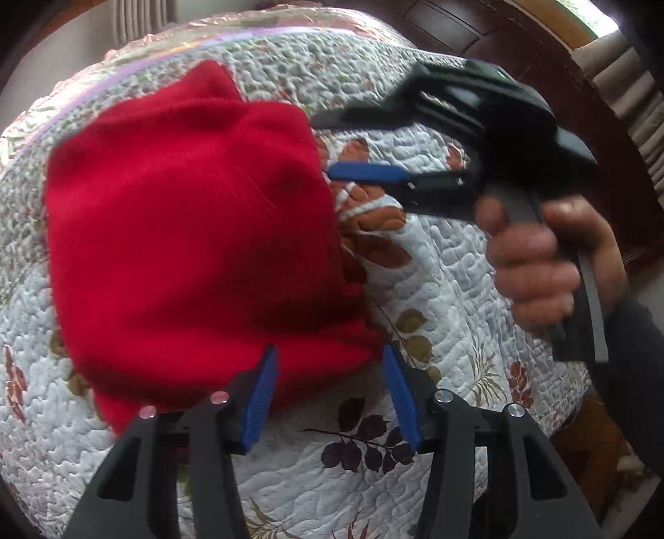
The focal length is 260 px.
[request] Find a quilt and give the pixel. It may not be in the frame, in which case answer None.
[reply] (x=448, y=265)
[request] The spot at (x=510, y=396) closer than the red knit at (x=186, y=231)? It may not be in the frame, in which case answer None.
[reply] No.
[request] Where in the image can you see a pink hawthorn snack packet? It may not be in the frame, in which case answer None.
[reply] None
